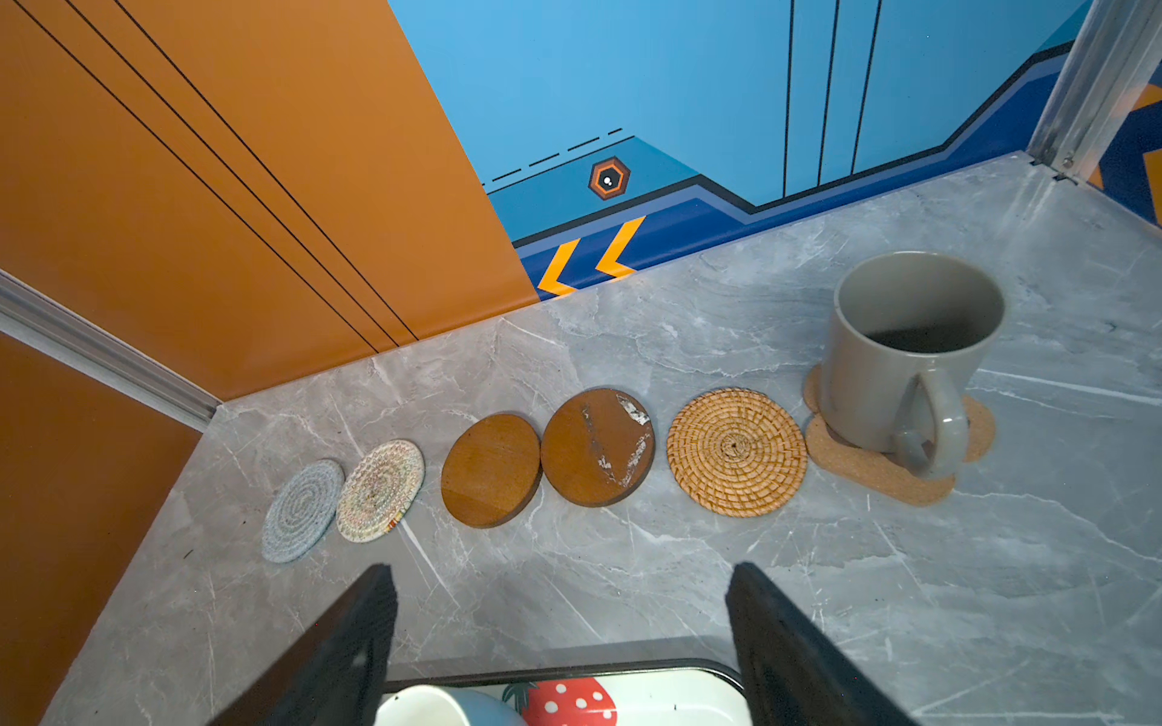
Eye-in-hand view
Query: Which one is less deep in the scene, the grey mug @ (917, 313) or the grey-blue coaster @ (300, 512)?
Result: grey mug
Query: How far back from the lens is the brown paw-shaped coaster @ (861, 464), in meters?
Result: 0.300
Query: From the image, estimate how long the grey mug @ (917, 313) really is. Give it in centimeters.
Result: 12.8
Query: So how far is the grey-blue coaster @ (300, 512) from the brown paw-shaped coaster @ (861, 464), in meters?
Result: 0.552
